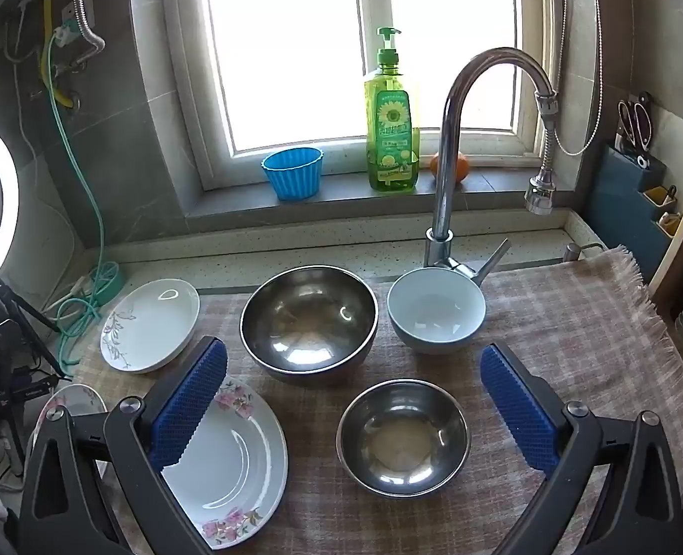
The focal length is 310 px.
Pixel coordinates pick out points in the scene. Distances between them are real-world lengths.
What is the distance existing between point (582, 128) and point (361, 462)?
0.659m

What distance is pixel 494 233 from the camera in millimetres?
542

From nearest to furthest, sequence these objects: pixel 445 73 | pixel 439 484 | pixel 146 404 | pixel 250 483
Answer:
1. pixel 146 404
2. pixel 439 484
3. pixel 250 483
4. pixel 445 73

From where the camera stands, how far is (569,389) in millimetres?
269

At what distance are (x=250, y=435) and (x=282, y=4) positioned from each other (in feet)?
2.176

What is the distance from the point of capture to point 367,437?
10.11 inches

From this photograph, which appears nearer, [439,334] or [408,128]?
[439,334]

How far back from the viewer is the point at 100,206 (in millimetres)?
508

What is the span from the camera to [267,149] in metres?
0.585

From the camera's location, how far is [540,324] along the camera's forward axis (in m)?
0.343

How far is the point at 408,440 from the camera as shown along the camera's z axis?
0.827ft

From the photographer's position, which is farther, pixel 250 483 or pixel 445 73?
pixel 445 73

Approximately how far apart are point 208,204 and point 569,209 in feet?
2.453

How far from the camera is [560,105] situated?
45.3 cm

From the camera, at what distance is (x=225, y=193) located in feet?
1.945

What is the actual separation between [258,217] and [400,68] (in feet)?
1.170

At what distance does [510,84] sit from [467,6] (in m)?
0.207

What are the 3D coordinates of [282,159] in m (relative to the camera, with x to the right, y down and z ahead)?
(-0.116, -0.225, 0.553)

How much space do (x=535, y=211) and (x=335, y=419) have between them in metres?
0.402

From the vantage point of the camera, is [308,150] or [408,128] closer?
[408,128]

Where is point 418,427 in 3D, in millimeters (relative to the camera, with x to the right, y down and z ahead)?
(70, 142, 257)

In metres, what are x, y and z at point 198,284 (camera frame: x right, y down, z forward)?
(-0.261, 0.016, 0.521)

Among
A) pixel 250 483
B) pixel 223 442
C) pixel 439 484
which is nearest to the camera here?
pixel 439 484
